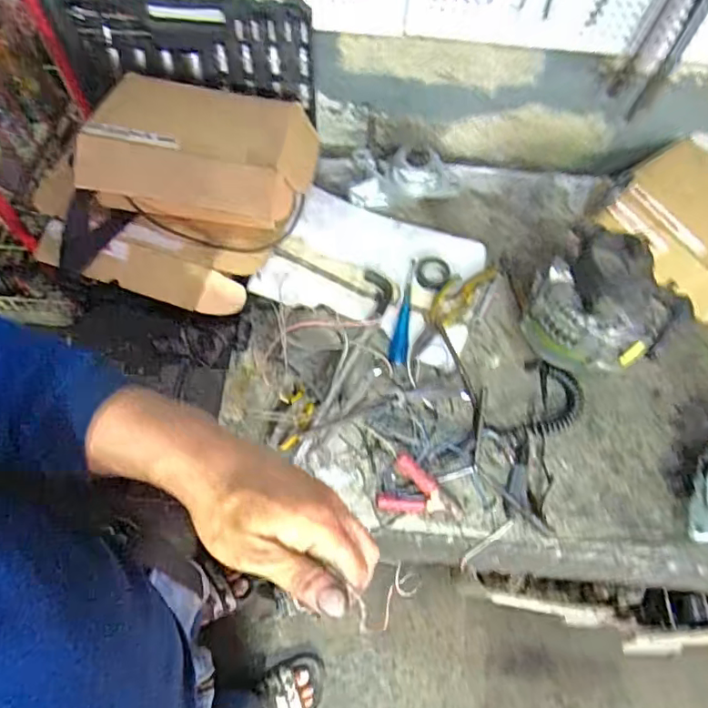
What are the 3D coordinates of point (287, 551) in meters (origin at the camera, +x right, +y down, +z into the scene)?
(-0.039, 0.116, 0.323)

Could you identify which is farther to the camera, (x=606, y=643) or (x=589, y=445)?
(x=606, y=643)

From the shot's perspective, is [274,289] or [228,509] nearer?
[228,509]

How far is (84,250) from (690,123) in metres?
1.054

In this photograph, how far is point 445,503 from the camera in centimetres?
76.3

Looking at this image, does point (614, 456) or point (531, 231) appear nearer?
point (614, 456)

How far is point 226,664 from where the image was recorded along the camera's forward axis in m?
1.171

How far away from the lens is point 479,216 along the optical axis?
1.021m

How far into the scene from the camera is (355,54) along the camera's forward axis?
3.005 ft

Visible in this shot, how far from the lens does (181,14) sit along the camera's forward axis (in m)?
0.824

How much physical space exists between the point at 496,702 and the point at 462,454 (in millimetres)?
705

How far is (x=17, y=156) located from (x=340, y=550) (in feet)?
3.002

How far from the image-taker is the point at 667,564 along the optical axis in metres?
0.768

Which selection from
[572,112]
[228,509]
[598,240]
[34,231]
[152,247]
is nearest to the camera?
[228,509]

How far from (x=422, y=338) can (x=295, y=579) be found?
0.618 meters

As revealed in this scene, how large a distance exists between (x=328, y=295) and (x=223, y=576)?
689 millimetres

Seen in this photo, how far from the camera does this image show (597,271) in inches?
26.80

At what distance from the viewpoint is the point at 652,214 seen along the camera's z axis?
93.8 centimetres

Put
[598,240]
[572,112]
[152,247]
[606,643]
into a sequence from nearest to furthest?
[598,240]
[152,247]
[572,112]
[606,643]

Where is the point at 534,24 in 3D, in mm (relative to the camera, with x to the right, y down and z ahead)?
(269, -491, 816)

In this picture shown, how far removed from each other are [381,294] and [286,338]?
0.184 meters

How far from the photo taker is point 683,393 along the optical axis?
2.880 feet

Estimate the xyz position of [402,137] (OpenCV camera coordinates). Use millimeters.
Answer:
(90, -401, 1017)
